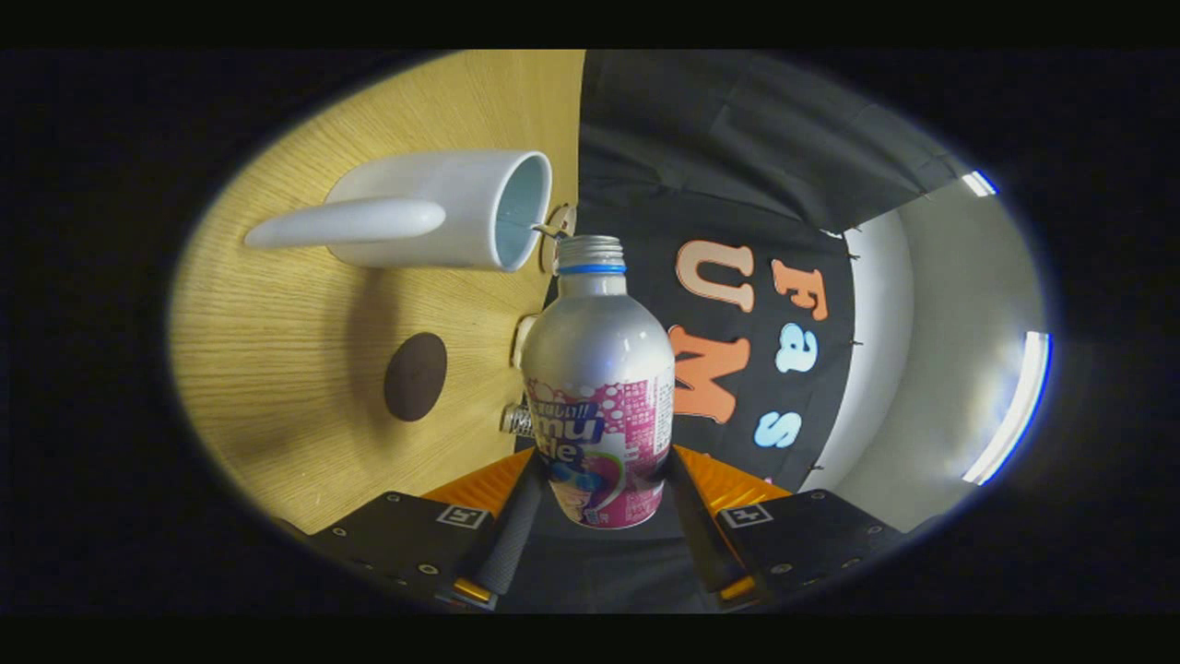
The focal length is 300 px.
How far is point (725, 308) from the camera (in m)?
0.844
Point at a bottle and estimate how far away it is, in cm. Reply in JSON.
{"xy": [595, 356], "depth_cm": 10.2}
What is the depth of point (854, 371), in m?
0.947
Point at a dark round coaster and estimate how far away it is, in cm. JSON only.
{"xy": [416, 374], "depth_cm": 26.0}
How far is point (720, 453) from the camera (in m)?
0.891
